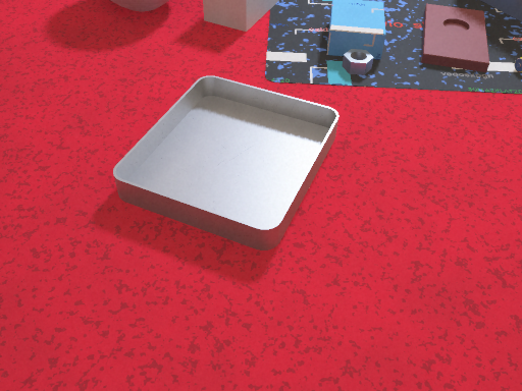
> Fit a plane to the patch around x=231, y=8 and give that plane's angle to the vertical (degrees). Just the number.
0
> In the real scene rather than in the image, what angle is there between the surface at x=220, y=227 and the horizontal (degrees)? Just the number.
90
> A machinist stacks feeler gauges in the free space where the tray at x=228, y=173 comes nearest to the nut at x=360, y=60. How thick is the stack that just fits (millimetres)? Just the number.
90
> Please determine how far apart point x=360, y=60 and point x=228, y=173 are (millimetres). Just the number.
195
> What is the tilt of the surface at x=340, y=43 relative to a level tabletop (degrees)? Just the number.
90
